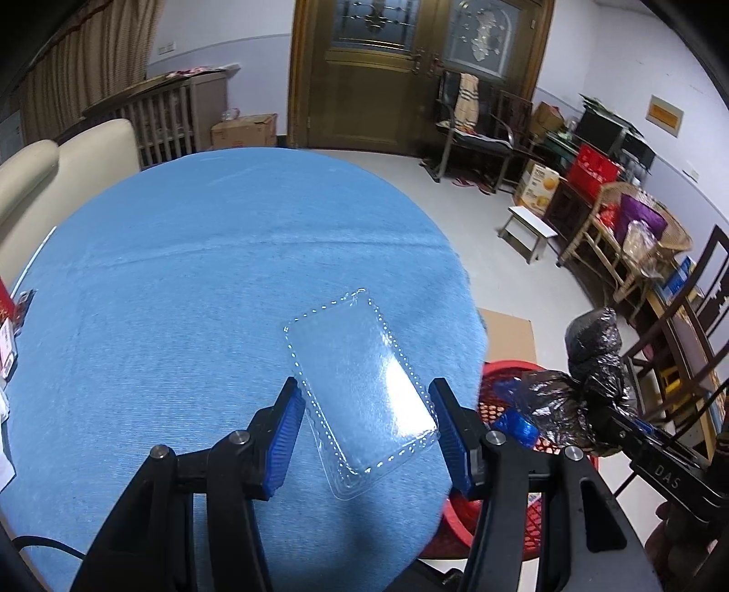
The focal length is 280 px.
Operator: Which is the more distant of the surface at (452, 210) and the surface at (320, 279)?
Robot: the surface at (452, 210)
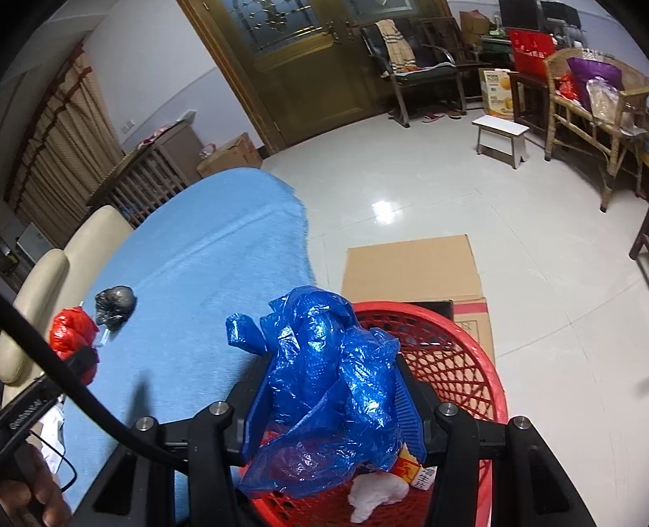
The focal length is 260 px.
Operator: Which is the more distant of the surface at (434, 202) and the surface at (383, 485)?
Robot: the surface at (434, 202)
